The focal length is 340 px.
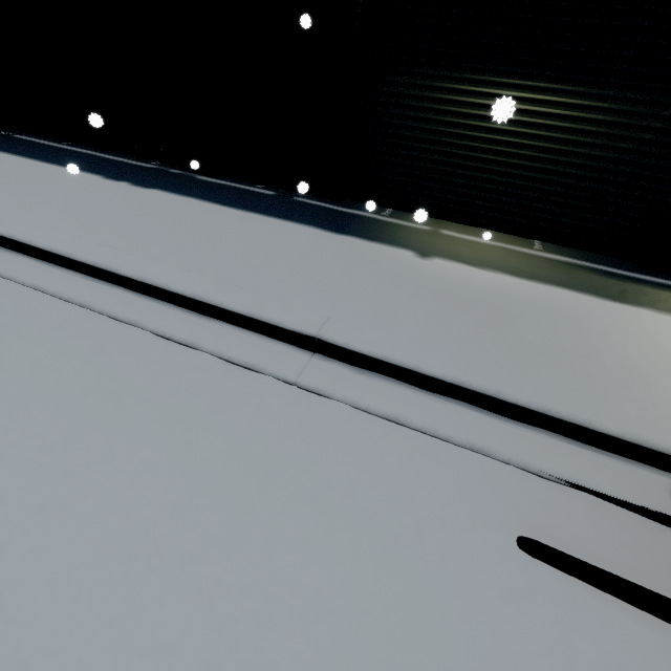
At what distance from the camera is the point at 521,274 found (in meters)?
4.52

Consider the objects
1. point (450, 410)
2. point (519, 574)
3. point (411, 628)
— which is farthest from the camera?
point (450, 410)

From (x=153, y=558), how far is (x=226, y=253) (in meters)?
3.22

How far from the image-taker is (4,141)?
24.2 feet

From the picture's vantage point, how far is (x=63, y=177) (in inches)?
227

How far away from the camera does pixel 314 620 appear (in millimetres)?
1647

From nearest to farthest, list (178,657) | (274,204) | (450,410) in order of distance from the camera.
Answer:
(178,657), (450,410), (274,204)

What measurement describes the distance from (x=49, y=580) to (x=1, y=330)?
244cm

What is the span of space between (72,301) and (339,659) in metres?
3.72

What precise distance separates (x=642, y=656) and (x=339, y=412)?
6.71 ft

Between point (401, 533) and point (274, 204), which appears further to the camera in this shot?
point (274, 204)

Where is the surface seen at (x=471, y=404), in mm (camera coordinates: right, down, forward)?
(1121, 567, 2770)

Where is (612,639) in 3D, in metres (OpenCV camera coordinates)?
(1.41, 1.54, 1.70)

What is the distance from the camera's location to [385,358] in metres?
2.83

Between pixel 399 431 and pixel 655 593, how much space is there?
1.61 meters

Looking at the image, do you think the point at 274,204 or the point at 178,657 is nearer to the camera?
the point at 178,657

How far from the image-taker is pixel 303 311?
3.21 metres

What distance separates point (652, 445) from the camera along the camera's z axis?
238 centimetres

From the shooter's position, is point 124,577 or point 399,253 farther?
point 399,253

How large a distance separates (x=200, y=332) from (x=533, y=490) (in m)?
2.97

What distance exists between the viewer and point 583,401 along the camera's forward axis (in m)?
2.63

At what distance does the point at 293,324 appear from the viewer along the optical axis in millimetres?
3053

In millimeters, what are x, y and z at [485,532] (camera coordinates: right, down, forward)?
(924, 1207, 2061)
